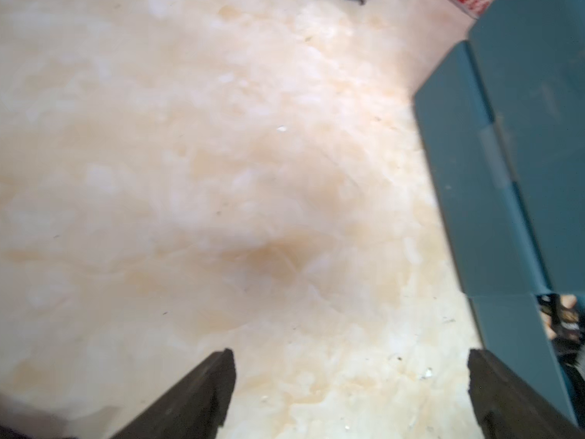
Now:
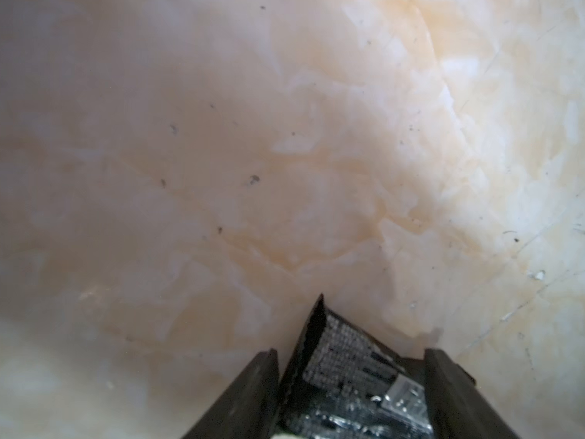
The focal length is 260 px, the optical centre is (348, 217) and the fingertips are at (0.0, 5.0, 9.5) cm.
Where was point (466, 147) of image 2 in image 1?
[339, 315]
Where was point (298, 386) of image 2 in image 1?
out of view
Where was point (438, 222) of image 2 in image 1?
[335, 382]
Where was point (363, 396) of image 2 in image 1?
out of view
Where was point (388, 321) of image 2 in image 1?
out of view
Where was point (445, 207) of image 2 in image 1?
[336, 368]
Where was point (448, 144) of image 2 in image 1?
[324, 321]
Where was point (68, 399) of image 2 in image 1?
out of view
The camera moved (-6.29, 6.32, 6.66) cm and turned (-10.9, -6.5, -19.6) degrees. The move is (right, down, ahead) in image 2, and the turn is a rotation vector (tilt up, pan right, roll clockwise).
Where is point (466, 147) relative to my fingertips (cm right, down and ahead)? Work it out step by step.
In image 1: (339, 315)
Lens distortion: small
With the camera's turn undone = (339, 315) rotated by (10.9, 6.5, 19.6) degrees = (345, 259)
Shift in x = 345 − 466 = -121 px
Pixels from centre = 345 − 348 = -3 px
Depth = (focal length × move right − pixels from centre × move ahead) ÷ shift = (260 × (-6.29) − (-3) × 6.66) ÷ (-121) = (-1635.4 − (-19.98)) ÷ (-121) = -1615.42 ÷ (-121) = 13.4 cm
Right of the camera ≈ 6.1 cm
Down from the camera ≈ -3.4 cm
Offset = (right, down, depth) − fingertips = (6.1, -3.4, 13.4) − (0.0, 5.0, 9.5) = (6.1, -8.4, 3.9) cm
If I closed now, would that point be between the fingertips? no
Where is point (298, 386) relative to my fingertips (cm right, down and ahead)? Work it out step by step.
In image 1: out of view, so can't triangulate
Depth ≈ 9.4 cm
Right of the camera ≈ -1.8 cm
Down from the camera ≈ 5.7 cm
Offset = (right, down, depth) − fingertips = (-1.8, 5.7, 9.4) − (0.0, 5.0, 9.5) = (-1.8, 0.7, -0.1) cm
If I closed now, would that point be between the fingertips? yes
